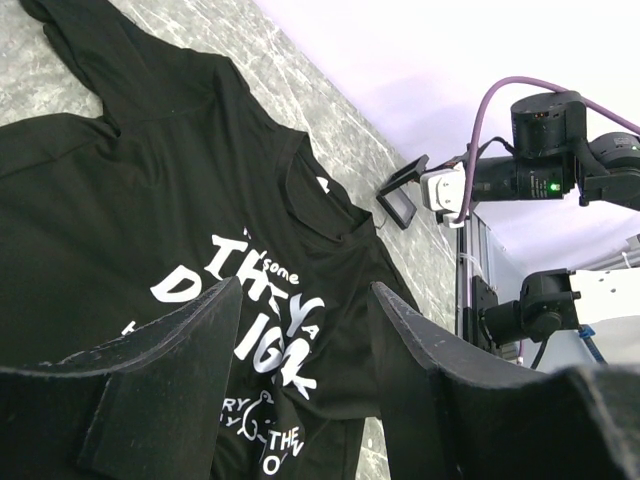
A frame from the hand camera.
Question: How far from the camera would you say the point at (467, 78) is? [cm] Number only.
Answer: 66.0

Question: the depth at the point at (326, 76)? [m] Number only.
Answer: 0.677

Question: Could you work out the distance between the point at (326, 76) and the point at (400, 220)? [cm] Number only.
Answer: 28.6

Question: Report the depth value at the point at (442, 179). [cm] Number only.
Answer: 43.1

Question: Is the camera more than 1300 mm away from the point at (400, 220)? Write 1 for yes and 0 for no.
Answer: 0

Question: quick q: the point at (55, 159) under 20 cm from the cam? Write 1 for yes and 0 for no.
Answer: 0

